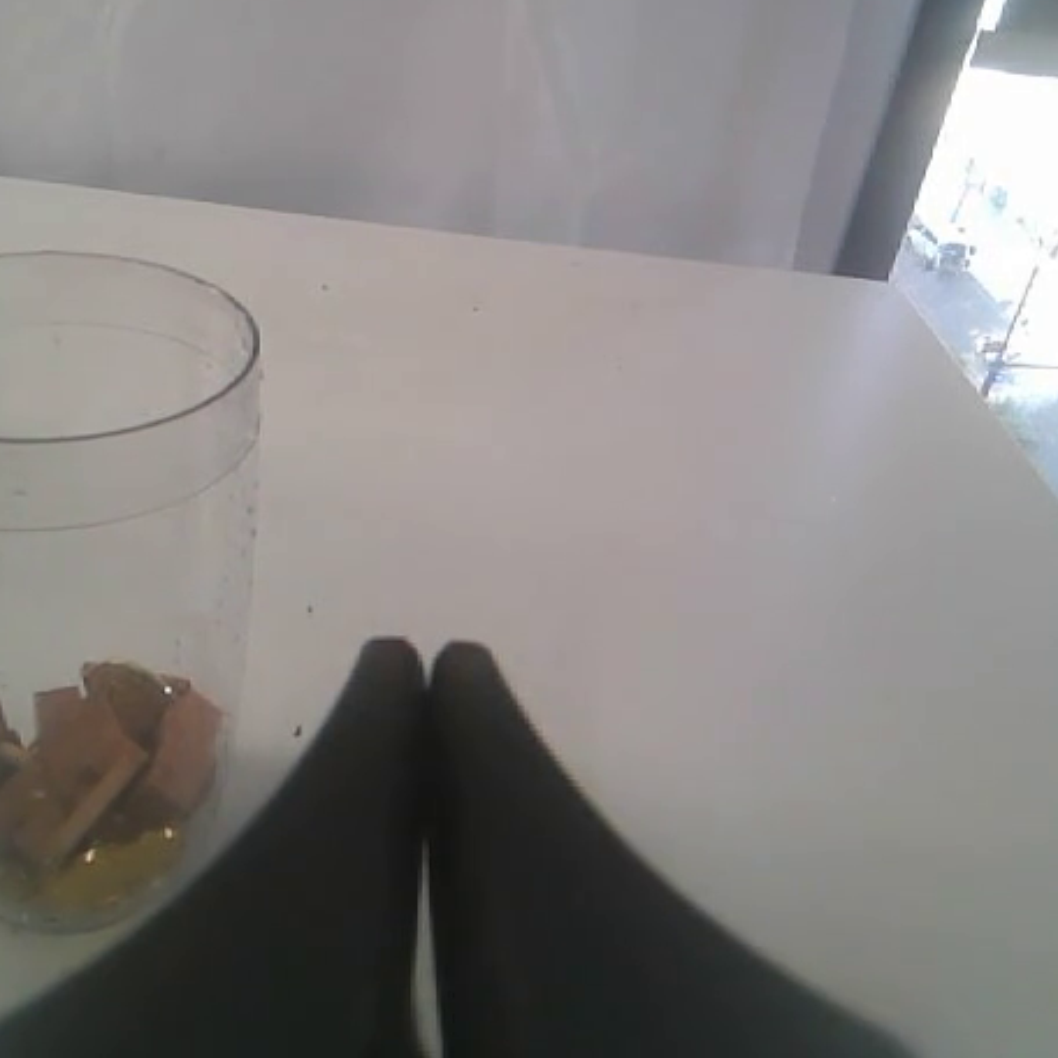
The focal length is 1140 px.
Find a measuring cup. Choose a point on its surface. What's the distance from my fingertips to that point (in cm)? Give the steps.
Where the fingertips would meet: pixel (429, 771), depth ≈ 12.0 cm
Measuring cup: pixel (42, 414), depth ≈ 26.4 cm
Forward = object depth − fingertip depth = 26.4 − 12.0 = 14.4 cm
Right of the fingertips ≈ -8.7 cm
Down from the fingertips ≈ -4.2 cm
Total distance = √(forward² + right² + down²) = √(14.4² + (-8.7)² + (-4.2)²) = 17.3 cm
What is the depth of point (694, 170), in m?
0.76
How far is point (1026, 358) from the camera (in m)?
1.86
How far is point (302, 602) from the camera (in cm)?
40.0
